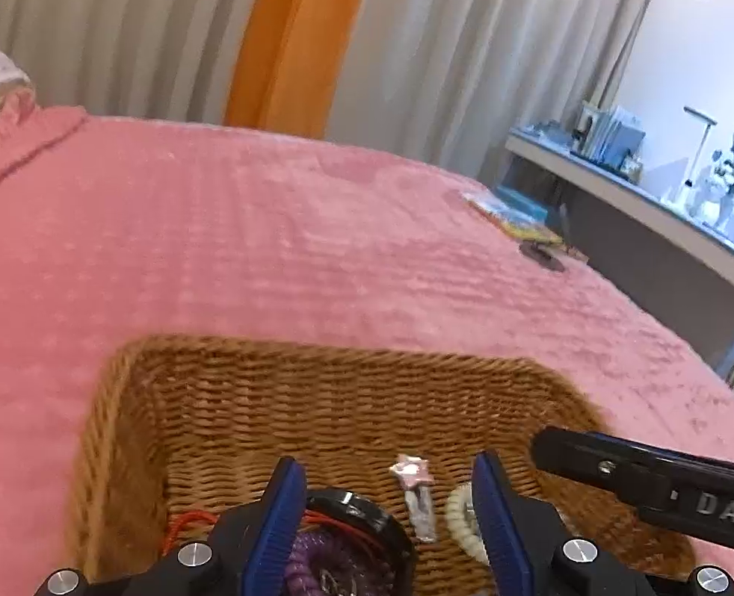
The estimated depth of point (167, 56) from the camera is 58.0 in.
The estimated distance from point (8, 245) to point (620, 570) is 21.0 in.
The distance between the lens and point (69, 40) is 51.4 in.
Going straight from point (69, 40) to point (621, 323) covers 78.7 in.
